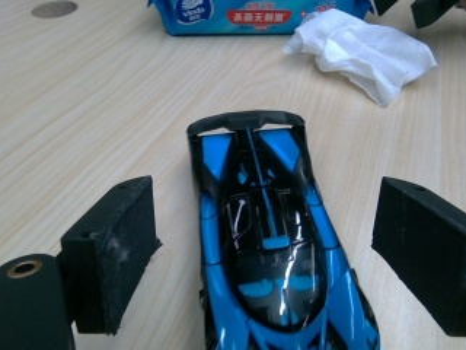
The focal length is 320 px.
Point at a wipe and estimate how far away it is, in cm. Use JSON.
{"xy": [369, 51], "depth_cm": 25.8}
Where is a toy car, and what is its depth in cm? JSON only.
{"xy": [283, 301], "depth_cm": 12.4}
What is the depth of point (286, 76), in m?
0.27
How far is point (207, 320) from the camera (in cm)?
12.3
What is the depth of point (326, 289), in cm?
12.8
